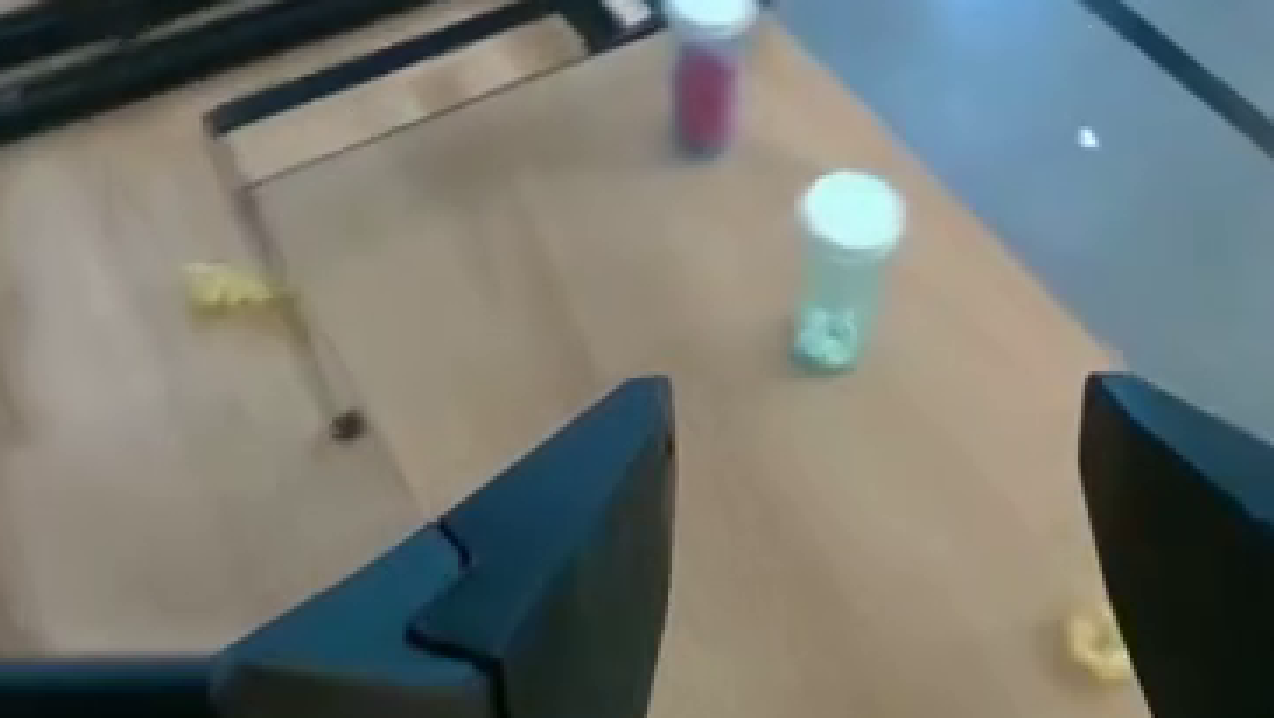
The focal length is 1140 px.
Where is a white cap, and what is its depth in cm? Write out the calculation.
Location: (848, 208)
Opposite edges: (799, 215), (904, 215)
Apparent span = 904 − 799 = 105 px
Actual span ≈ 2.8 cm
Distance = focal length × actual span / apparent span = 1140 × 2.8 / 105 = 30.4 cm
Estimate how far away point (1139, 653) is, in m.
0.093
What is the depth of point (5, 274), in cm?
49.7
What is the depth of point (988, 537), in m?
0.309
